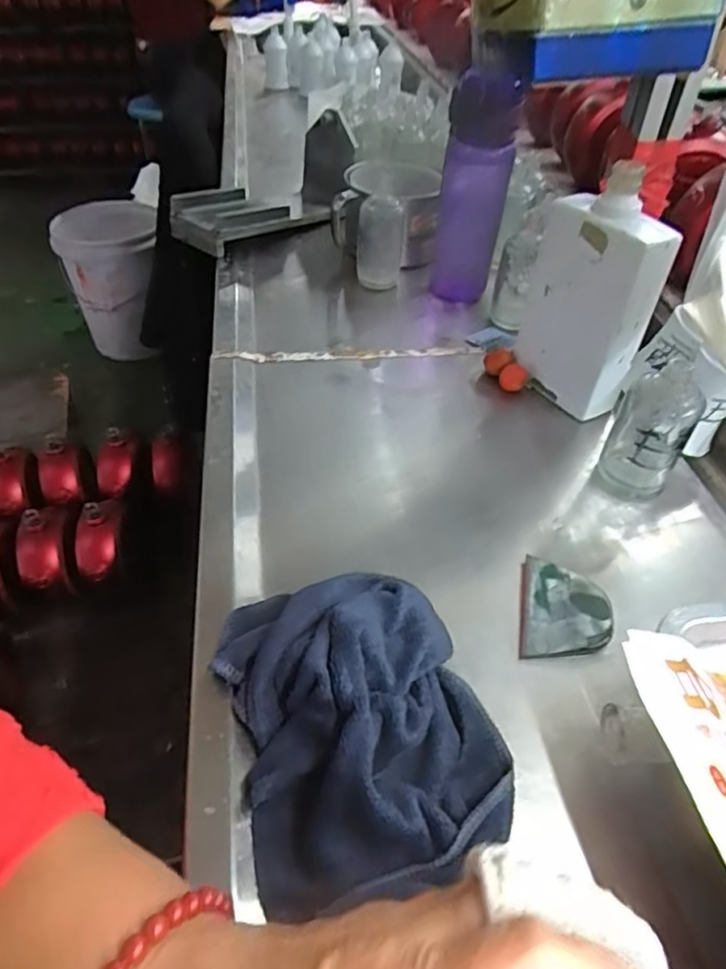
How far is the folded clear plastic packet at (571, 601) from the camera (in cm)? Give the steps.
Endpoints: (529, 555), (529, 660)
Physical span ≈ 7.1 cm
Span in the image = 660 − 555 = 105 px
Focal length ≈ 610 px
Depth = focal length × physical span ÷ span in the image = 610 × 7.1 ÷ 105 = 41.2 cm
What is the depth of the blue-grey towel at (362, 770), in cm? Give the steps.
Endpoints: (324, 579), (402, 898)
Physical span ≈ 18.1 cm
Span in the image = √((402 − 324)² + (898 − 579)²) = 328 px
Depth = focal length × physical span ÷ span in the image = 610 × 18.1 ÷ 328 = 33.7 cm
